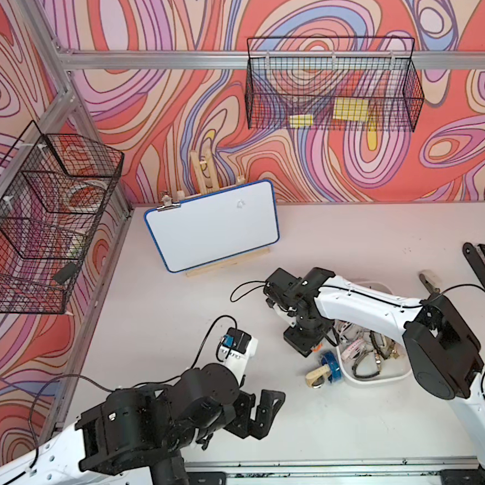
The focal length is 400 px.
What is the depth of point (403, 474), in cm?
78.3
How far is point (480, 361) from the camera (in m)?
0.593
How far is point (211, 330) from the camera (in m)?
0.496
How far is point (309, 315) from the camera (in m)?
0.715
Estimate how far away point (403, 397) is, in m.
0.868
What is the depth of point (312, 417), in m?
0.850
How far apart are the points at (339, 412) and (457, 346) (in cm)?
38.0
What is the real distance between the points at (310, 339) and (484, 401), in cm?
34.9
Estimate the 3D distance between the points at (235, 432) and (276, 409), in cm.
7.8
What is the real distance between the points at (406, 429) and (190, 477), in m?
0.435
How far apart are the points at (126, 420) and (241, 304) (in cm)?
43.8
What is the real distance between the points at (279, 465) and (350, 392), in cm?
20.7
